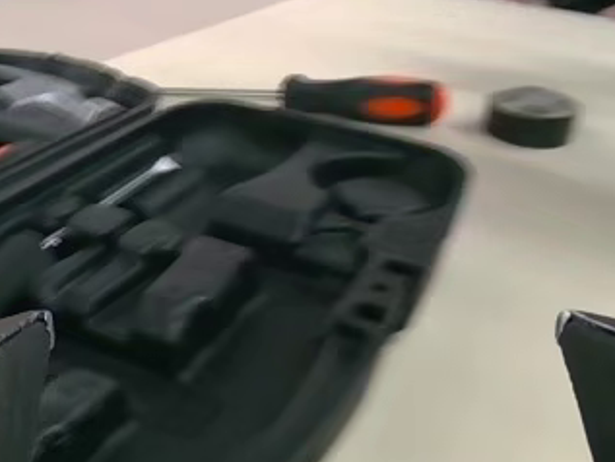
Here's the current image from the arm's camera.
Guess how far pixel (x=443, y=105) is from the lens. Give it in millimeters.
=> Roughly 426 mm from the viewpoint.
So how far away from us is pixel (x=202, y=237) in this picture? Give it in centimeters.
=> About 25.0 cm.
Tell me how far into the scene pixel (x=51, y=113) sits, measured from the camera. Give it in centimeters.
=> Somewhere near 33.3 cm.
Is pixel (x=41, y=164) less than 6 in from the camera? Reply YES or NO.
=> NO
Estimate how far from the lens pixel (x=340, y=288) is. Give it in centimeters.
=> That's 25.2 cm.
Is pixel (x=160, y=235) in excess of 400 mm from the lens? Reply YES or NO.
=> NO
